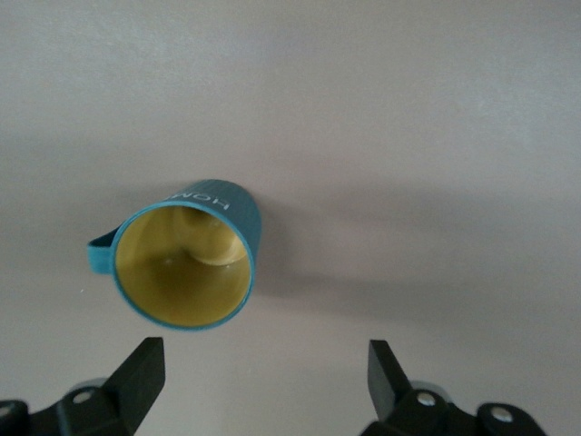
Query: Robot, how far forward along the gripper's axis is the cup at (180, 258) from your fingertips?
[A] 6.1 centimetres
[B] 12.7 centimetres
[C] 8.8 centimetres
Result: [B]
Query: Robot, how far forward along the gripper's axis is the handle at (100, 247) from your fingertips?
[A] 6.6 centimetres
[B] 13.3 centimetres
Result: [A]
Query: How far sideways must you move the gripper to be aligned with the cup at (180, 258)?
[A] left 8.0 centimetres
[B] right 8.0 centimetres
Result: [A]
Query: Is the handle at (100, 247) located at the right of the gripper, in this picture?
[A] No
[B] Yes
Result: [A]
